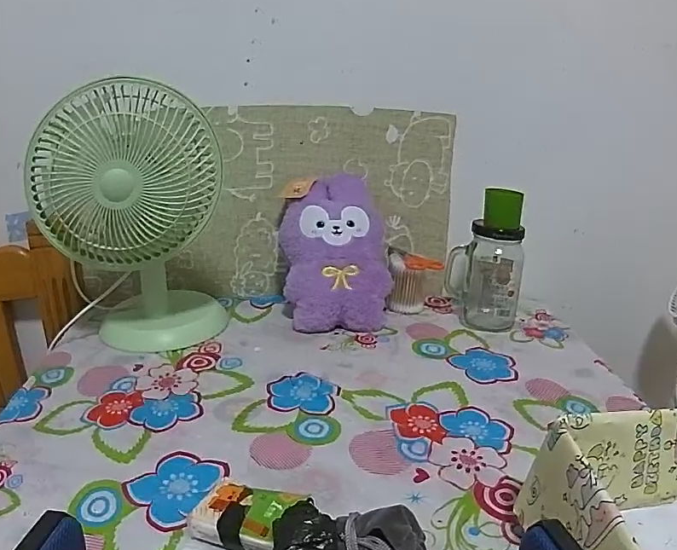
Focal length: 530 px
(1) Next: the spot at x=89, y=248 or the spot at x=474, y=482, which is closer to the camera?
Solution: spot at x=474, y=482
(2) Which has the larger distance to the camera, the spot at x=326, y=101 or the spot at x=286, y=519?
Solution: spot at x=326, y=101
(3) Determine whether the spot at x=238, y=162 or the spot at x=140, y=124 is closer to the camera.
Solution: spot at x=140, y=124
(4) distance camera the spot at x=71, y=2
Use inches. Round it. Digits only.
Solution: 24
